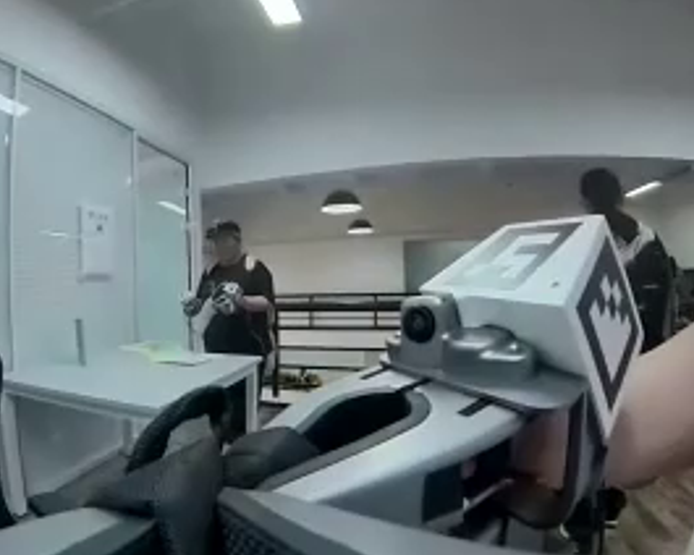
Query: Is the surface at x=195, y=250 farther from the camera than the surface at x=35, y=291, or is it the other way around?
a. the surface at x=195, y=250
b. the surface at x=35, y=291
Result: a. the surface at x=195, y=250
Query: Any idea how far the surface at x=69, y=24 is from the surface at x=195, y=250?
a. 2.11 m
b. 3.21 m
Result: a. 2.11 m
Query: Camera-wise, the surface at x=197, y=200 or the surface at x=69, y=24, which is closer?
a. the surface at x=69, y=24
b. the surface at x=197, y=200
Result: a. the surface at x=69, y=24
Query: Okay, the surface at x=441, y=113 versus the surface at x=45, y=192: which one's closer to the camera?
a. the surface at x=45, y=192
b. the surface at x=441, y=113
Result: a. the surface at x=45, y=192
